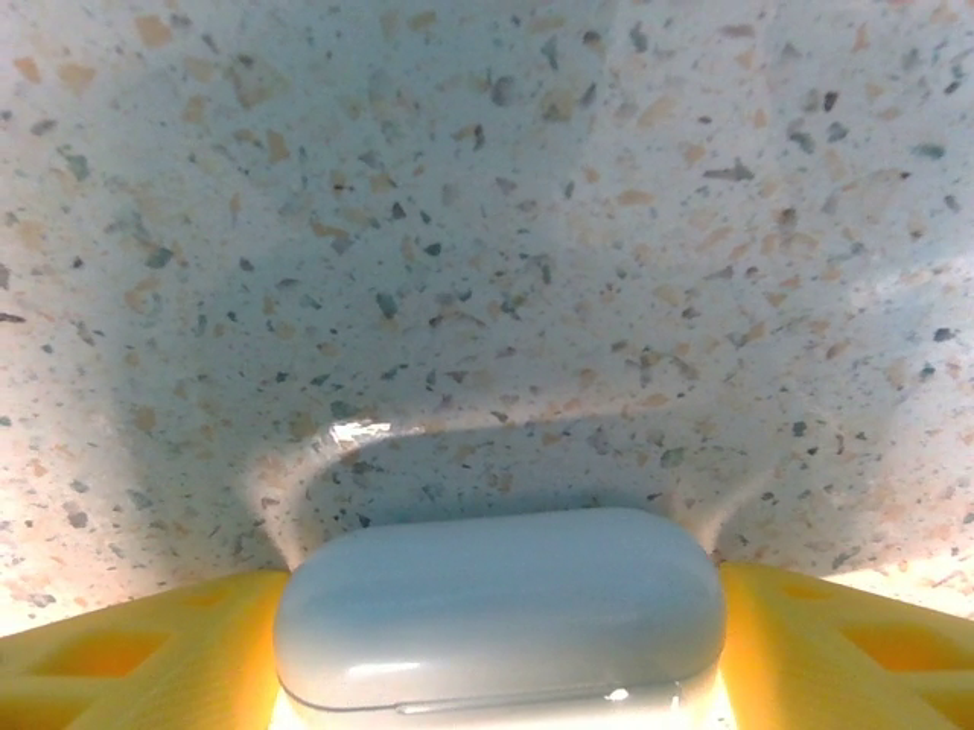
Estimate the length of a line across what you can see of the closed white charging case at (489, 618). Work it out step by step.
True size ≈ 5.7 cm
Opposite edges: (276, 618), (723, 618)
Apparent size = 723 - 276 = 447 px
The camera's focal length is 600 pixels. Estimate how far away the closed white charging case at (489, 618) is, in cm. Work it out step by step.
Depth = focal length * true size / apparent size = 600 * 5.7 / 447 = 7.7 cm
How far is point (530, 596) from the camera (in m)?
0.072
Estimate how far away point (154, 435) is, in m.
0.078
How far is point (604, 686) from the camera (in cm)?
7.4
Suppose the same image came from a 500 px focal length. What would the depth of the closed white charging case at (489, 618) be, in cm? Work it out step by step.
Depth = focal length * true size / apparent size = 500 * 5.7 / 447 = 6.4 cm
